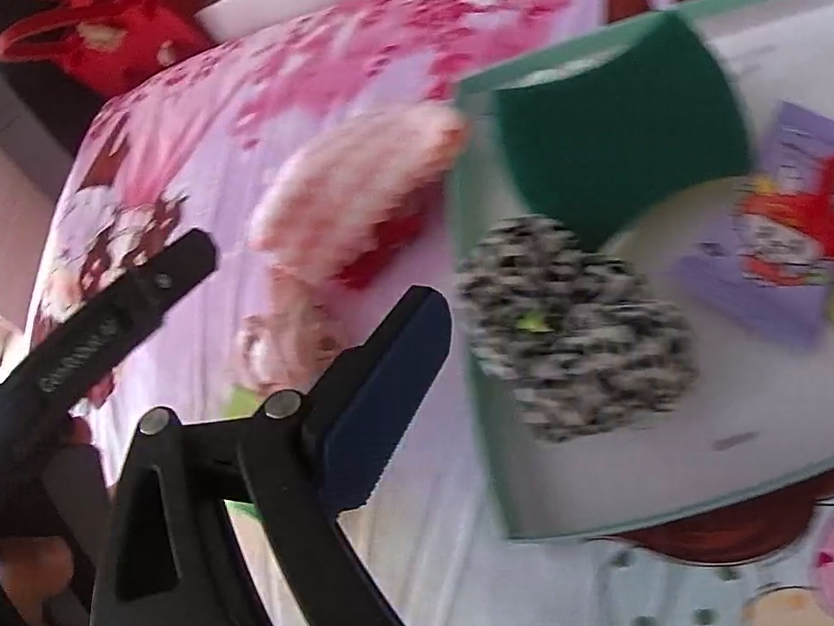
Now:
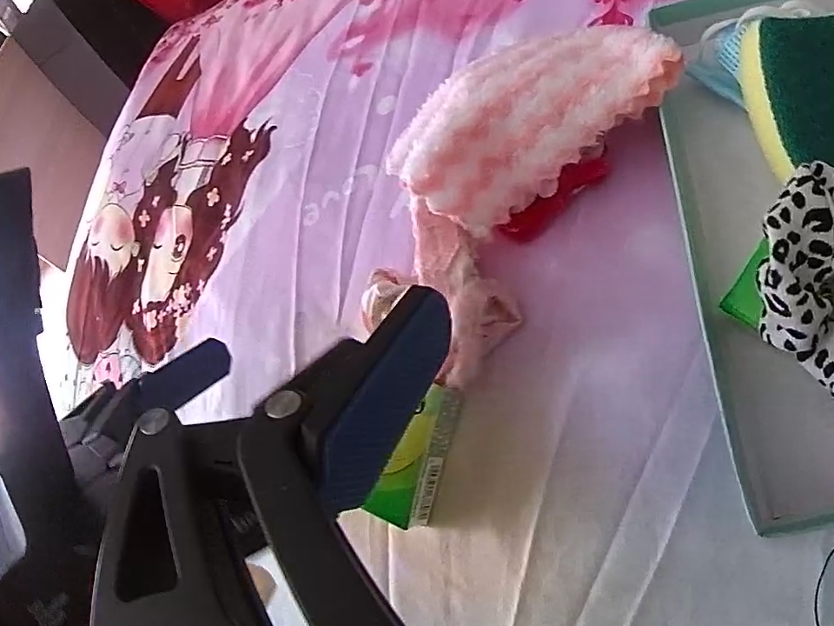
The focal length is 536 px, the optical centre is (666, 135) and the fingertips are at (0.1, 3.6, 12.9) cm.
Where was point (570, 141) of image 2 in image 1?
[374, 204]
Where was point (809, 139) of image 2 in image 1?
[536, 194]
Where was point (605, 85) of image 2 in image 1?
[401, 155]
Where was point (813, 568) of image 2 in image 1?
[586, 582]
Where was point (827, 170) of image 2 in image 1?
[539, 221]
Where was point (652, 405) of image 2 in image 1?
[447, 426]
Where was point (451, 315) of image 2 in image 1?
[284, 352]
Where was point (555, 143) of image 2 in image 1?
[363, 207]
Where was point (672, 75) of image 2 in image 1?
[461, 141]
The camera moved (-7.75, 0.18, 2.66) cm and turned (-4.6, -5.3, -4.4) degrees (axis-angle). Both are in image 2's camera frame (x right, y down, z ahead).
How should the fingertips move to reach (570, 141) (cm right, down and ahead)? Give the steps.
Same point in image 1: (374, 204)
Lens distortion: too large to triangulate
Depth ≈ 20.6 cm
Right of the camera = (x − centre x) × depth ÷ focal length = (570 − 666) × 20.6 ÷ 536 = -3.7 cm
Down from the camera = (y − centre y) × depth ÷ focal length = (141 − 135) × 20.6 ÷ 536 = 0.2 cm
From the fingertips = (right, down, depth) − fingertips = (-3.7, 0.2, 20.6) − (0.1, 3.6, 12.9) = (-3.8, -3.4, 7.7) cm
If I closed now, would that point be between the fingertips? no
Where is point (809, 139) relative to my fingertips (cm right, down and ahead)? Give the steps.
Same point in image 1: (536, 194)
Lens distortion: small
Corrected for the turn = (536, 194) rotated by (4.6, 5.3, 4.4) degrees = (586, 142)
Disparity in x = 586 − 809 = -223 px
Pixels from centre = 586 − 666 = -80 px
Depth = (focal length × move right − pixels from centre × move ahead) ÷ disparity = (536 × (-7.75) − (-80) × 2.66) ÷ (-223) = (-4154 − (-212.8)) ÷ (-223) = -3941.2 ÷ (-223) = 17.7 cm
Right of the camera = (x − centre x) × depth ÷ focal length = (809 − 666) × 17.7 ÷ 536 = 4.7 cm
Down from the camera = (y − centre y) × depth ÷ focal length = (139 − 135) × 17.7 ÷ 536 = 0.1 cm
From the fingertips = (right, down, depth) − fingertips = (4.7, 0.1, 17.7) − (0.1, 3.6, 12.9) = (4.6, -3.5, 4.8) cm
If I closed now, would that point be between the fingertips? no
